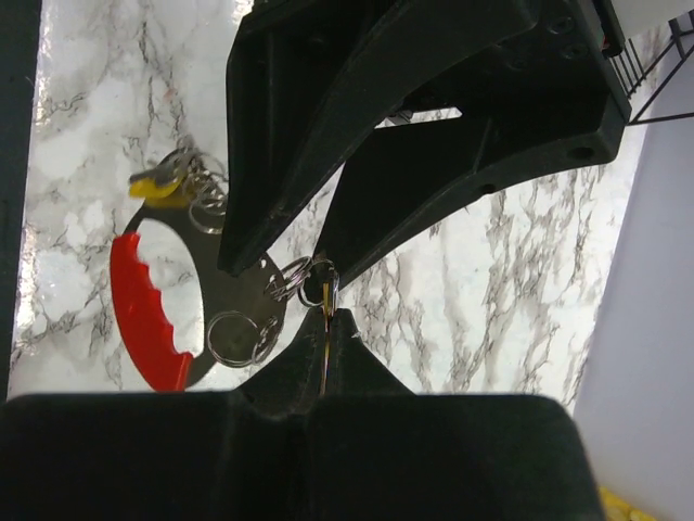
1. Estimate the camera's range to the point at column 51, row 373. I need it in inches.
I'd estimate 13.9 inches.
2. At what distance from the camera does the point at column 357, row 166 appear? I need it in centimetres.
Somewhere near 17.4 centimetres.
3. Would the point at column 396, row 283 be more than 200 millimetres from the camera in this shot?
yes
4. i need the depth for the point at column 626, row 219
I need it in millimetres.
Estimated at 619 millimetres.
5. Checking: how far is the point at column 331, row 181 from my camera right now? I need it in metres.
Depth: 0.422 metres.
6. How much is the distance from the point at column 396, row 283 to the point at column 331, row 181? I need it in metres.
Just about 0.136 metres.
